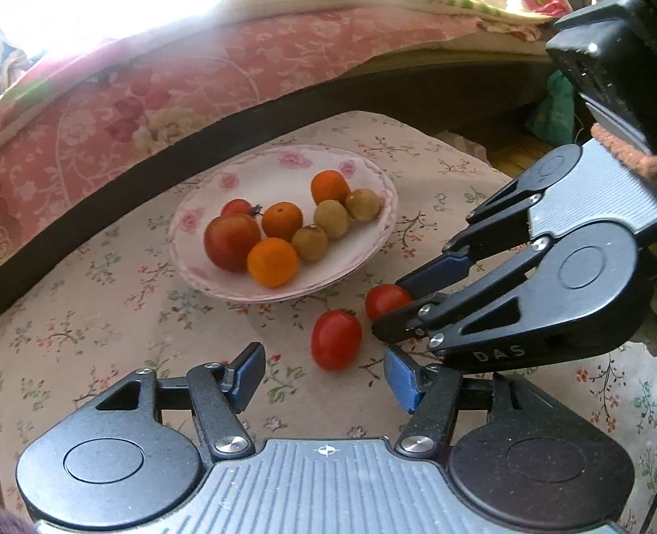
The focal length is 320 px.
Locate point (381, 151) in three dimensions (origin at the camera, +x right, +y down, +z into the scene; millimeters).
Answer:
(59, -131, 338)

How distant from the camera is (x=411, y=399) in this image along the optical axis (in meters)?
0.10

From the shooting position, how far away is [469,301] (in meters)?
0.12

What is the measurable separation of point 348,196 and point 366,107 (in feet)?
0.89

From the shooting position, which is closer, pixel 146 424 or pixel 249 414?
pixel 146 424

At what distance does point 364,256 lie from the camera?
0.644 ft

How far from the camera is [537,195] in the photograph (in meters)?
0.13

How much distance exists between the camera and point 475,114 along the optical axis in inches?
24.62

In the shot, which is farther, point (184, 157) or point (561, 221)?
point (184, 157)

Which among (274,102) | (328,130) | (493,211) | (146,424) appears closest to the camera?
(146,424)

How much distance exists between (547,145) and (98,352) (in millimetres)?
1343

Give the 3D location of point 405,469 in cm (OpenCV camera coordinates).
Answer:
(1.5, 4.0, 5.2)

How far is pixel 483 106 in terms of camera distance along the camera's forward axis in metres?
0.63

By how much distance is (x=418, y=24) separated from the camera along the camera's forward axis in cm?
39.7

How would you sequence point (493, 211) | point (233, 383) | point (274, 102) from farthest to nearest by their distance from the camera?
1. point (274, 102)
2. point (493, 211)
3. point (233, 383)

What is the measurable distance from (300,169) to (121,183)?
0.20m

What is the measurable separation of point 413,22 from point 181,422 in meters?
0.60

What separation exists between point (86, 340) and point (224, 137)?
0.862 ft

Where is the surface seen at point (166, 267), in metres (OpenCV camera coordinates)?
(-0.139, -0.001, 0.246)

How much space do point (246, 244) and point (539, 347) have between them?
185 millimetres

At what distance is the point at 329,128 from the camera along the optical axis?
1.251 ft

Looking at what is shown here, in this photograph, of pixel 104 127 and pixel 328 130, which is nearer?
pixel 104 127

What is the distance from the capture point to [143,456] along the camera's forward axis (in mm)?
50
